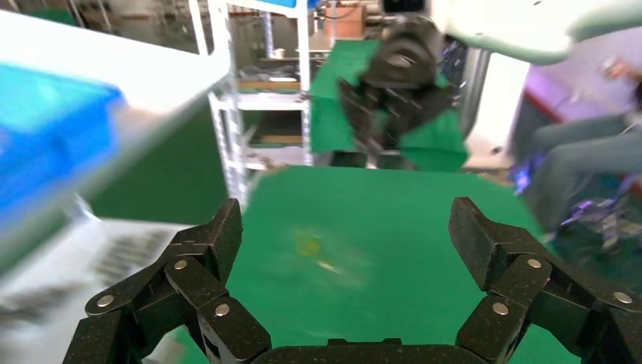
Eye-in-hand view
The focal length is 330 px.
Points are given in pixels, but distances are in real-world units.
dist pixel (185,173) to pixel (397,252) ... 206 centimetres
depth of pixel (493,213) ... 66 centimetres
sensor-to-pixel (185,173) distance ... 232 centimetres
